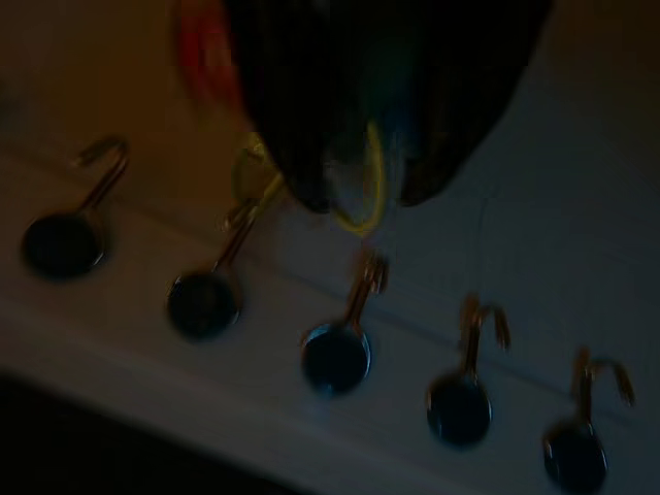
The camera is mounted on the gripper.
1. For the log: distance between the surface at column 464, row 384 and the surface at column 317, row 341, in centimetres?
About 5.0 cm.
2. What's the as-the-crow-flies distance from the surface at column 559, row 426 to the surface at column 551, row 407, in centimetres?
Around 0.7 cm, point to point.
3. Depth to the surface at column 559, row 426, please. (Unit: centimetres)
It's about 13.2 cm away.
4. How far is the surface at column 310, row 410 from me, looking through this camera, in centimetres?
I'd estimate 12.7 cm.
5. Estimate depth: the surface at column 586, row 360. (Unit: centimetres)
Roughly 13.3 cm from the viewpoint.
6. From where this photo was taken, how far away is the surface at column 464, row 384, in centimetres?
About 13.0 cm.
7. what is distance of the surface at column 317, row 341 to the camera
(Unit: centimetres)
It's roughly 12.6 cm from the lens.
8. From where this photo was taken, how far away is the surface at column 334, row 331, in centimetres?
Around 12.7 cm.
